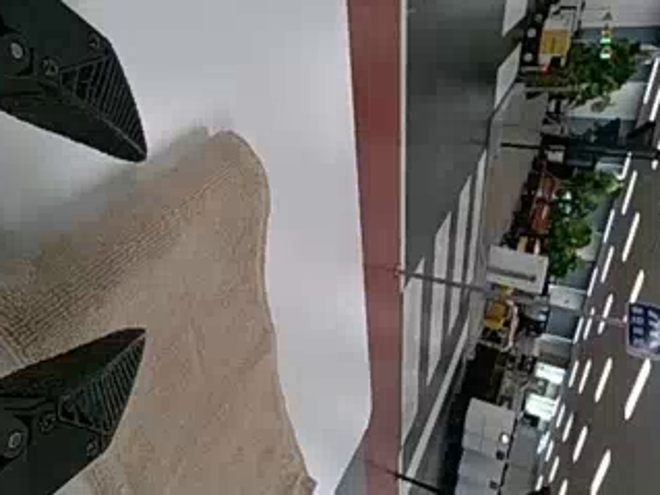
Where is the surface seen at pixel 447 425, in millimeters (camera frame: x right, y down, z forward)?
(2102, 3193, 8122)

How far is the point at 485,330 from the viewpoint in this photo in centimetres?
907.1

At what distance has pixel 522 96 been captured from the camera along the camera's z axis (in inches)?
317.55

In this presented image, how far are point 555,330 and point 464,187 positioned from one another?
8240mm

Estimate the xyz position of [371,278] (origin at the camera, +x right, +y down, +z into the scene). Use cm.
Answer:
(28.2, 21.5, 313.4)

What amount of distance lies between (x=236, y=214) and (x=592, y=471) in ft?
32.968

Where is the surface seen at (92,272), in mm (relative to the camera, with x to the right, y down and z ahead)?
(-118, 12, 216)

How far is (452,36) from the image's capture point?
3.851 meters

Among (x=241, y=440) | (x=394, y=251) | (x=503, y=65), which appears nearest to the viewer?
(x=241, y=440)

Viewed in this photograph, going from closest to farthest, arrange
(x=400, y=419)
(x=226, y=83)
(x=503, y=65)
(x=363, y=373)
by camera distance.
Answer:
(x=226, y=83) → (x=363, y=373) → (x=400, y=419) → (x=503, y=65)

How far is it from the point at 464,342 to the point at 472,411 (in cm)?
121.5

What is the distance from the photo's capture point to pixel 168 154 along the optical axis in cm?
27.5

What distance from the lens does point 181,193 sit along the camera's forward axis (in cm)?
25.6

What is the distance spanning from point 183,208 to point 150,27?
0.339ft

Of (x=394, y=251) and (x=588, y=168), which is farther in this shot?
(x=588, y=168)

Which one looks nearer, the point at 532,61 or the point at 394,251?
the point at 394,251

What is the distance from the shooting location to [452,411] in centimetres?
829.4

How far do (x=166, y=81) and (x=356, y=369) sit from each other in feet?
1.611

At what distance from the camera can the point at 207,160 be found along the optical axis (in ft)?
0.894

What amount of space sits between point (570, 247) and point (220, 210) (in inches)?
447.46

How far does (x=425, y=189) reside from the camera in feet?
13.000

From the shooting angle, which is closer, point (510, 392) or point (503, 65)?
point (503, 65)

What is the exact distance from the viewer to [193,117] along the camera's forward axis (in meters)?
0.286
